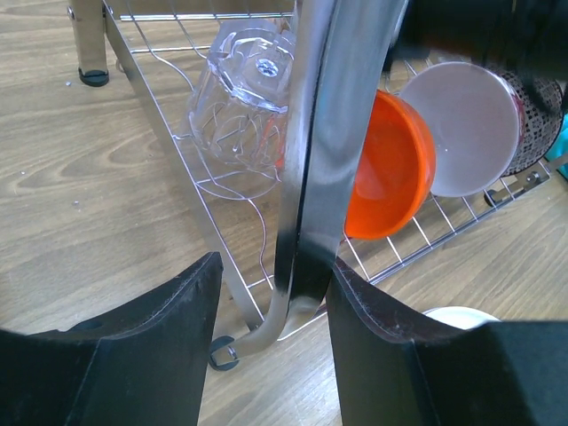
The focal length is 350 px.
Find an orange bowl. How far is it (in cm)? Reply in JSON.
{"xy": [397, 163], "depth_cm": 24.4}
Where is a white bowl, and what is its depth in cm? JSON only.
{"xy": [470, 108], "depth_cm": 28.7}
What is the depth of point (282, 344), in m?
0.269
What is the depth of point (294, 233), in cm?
9.6
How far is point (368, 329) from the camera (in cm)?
7.0
